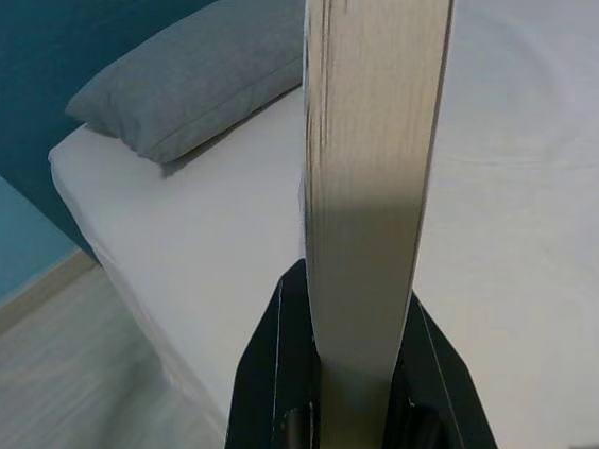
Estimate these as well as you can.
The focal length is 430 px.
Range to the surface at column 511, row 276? roughly 33.4 cm
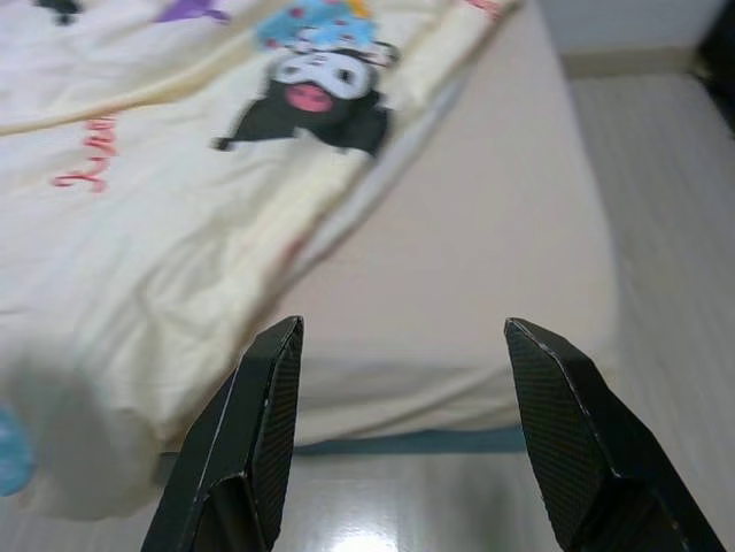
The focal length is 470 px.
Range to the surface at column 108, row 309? roughly 34.3 cm
